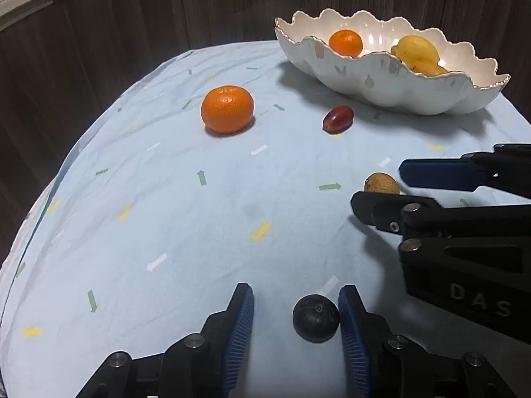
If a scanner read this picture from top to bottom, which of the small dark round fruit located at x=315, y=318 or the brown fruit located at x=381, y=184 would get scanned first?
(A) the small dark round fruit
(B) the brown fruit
B
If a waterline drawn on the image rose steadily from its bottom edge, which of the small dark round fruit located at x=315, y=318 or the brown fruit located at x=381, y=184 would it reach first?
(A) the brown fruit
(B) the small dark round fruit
B
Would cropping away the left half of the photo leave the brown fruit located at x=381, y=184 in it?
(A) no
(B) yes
B
